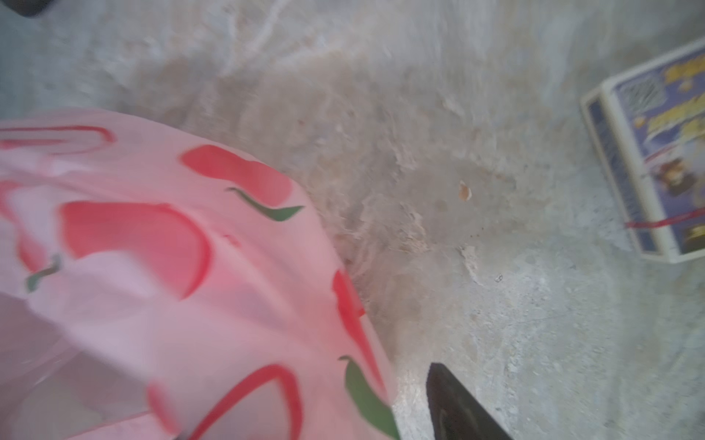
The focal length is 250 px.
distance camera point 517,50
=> 0.148 m
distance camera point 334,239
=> 0.181 m
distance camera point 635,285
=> 0.137 m
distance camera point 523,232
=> 0.150 m
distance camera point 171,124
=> 0.217 m
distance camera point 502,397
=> 0.156 m
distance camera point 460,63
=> 0.156 m
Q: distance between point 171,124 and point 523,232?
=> 0.283 m
